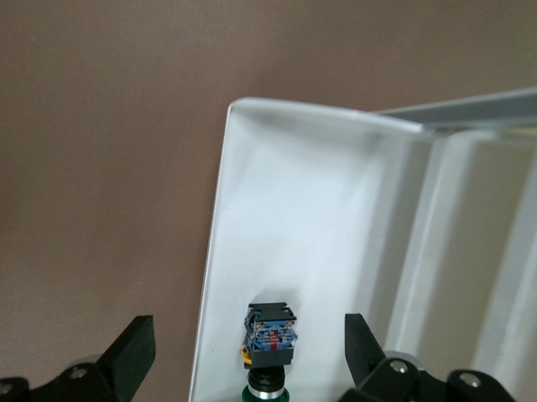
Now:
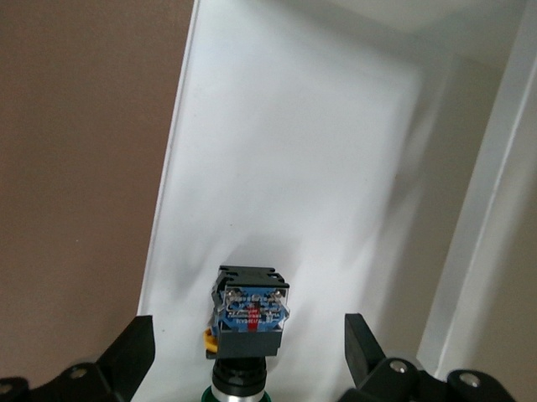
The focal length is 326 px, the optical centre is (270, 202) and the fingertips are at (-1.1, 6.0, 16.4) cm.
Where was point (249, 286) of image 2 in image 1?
[270, 320]
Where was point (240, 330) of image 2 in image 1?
[265, 349]
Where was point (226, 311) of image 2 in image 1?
[256, 337]
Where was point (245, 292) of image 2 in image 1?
[267, 324]
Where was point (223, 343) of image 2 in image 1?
[255, 358]
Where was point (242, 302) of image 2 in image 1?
[266, 331]
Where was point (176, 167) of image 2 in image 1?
[217, 242]
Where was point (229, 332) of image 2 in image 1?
[258, 351]
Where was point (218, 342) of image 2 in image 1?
[252, 358]
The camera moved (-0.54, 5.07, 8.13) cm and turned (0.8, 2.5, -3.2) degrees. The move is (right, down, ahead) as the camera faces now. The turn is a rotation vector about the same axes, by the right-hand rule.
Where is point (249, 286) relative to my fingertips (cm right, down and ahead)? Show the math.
Match in image 1: (270, 320)
Lens distortion: small
Without the rotation = (270, 320) rotated by (-0.8, -2.5, 3.2) degrees = (249, 325)
Shift in y = 325 - 286 = 39 px
Pixels from centre = 325 - 202 = 123 px
Depth = (focal length * move down - pixels from centre * move ahead) / shift = (326 * 5.07 - 123 * 8.13) / 39 = (1652.82 - 999.99) / 39 = 652.83 / 39 = 16.7 cm
Right of the camera = (x - centre x) * depth / focal length = (249 - 270) * 16.7 / 326 = -1.1 cm
Down from the camera = (y - centre y) * depth / focal length = (286 - 202) * 16.7 / 326 = 4.3 cm
Offset = (right, down, depth) - fingertips = (-1.1, 4.3, 16.7) - (-1.1, 6.0, 16.4) = (0.0, -1.7, 0.3) cm
Between the fingers? maybe
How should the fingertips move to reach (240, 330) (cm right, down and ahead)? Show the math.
Match in image 1: (265, 349)
Lens distortion: small
Without the rotation = (265, 349) rotated by (-0.8, -2.5, 3.2) degrees = (242, 354)
Shift in y = 354 - 330 = 24 px
Pixels from centre = 354 - 202 = 152 px
Depth = (focal length * move down - pixels from centre * move ahead) / shift = (326 * 5.07 - 152 * 8.13) / 24 = (1652.82 - 1235.76) / 24 = 417.06 / 24 = 17.4 cm
Right of the camera = (x - centre x) * depth / focal length = (240 - 270) * 17.4 / 326 = -1.6 cm
Down from the camera = (y - centre y) * depth / focal length = (330 - 202) * 17.4 / 326 = 6.8 cm
Offset = (right, down, depth) - fingertips = (-1.6, 6.8, 17.4) - (-1.1, 6.0, 16.4) = (-0.5, 0.8, 1.0) cm
Between the fingers? maybe
